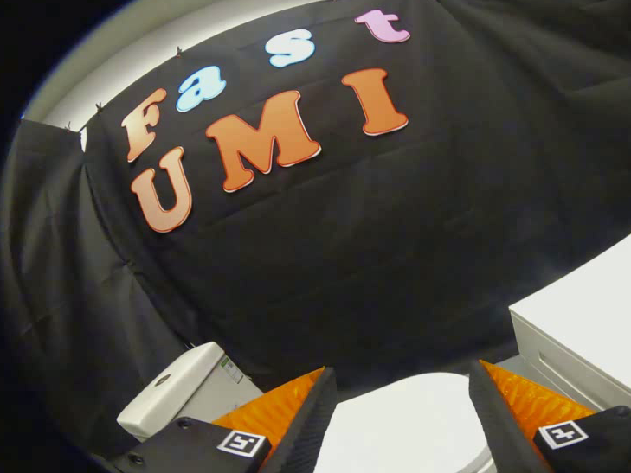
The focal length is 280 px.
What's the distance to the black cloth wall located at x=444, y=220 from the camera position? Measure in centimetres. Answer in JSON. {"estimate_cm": 95.6}
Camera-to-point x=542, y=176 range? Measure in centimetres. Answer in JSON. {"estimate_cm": 81.9}
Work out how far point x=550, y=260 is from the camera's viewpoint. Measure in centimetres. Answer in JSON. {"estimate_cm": 86.3}
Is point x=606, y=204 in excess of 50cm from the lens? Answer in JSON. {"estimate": true}
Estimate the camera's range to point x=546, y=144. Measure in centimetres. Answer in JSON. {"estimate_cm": 77.4}
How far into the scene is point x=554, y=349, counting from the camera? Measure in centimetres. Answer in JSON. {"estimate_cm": 27.1}
